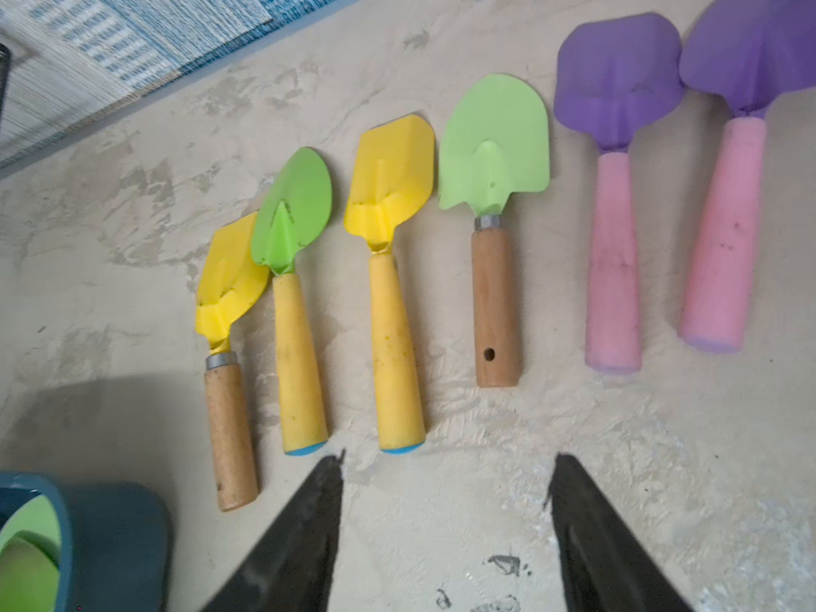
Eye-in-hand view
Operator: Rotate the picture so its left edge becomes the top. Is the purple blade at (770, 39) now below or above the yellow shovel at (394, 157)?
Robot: Below
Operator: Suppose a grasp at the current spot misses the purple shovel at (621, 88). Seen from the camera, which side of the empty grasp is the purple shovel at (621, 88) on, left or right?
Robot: Right
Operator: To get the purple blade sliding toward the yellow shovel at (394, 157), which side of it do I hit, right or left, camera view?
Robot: Right
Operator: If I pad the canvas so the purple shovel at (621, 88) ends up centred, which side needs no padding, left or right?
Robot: Left
